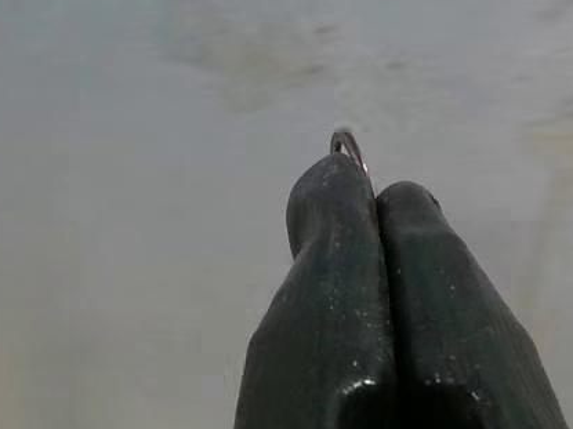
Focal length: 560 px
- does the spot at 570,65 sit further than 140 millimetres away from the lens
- Yes.
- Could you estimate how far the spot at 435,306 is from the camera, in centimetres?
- The distance between the lens and the spot at 435,306 is 6.3 centimetres.
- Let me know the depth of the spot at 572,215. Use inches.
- The spot at 572,215 lies at roughly 14.5 inches from the camera.
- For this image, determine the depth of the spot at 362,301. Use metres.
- The spot at 362,301 lies at roughly 0.063 metres from the camera.
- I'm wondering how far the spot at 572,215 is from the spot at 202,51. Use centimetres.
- The spot at 202,51 and the spot at 572,215 sit about 28.0 centimetres from each other.
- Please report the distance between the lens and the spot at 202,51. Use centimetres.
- In camera coordinates, the spot at 202,51 has a depth of 39.4 centimetres.
